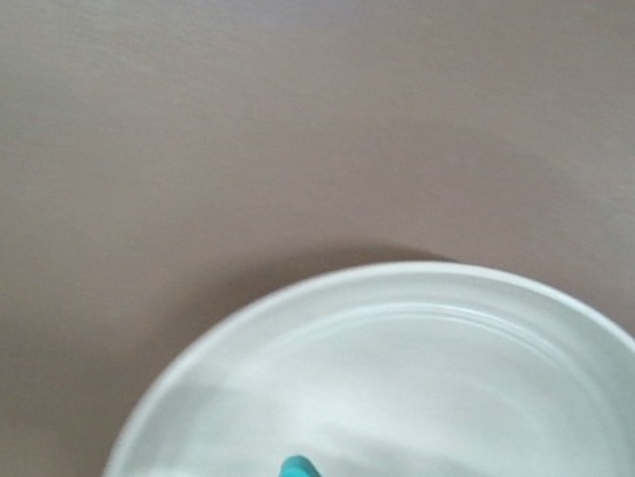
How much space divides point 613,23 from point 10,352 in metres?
0.218

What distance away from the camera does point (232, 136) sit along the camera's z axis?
0.197 m

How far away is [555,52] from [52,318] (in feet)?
0.590

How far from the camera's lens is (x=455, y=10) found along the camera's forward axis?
0.192 m

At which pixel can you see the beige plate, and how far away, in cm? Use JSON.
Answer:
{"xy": [560, 327], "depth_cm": 18.8}

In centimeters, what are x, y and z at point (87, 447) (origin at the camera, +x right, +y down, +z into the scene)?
(-7.8, 7.1, 21.0)

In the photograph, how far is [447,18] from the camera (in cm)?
19.3

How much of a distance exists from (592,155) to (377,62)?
7.4cm

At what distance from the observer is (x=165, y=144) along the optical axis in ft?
0.648

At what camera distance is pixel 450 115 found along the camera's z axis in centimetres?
19.6

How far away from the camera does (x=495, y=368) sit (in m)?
0.197

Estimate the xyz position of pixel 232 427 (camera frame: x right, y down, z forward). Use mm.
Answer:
(-27, 60, 195)

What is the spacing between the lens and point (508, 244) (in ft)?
0.657

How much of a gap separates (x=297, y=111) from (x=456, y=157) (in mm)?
52

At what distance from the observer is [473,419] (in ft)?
0.656
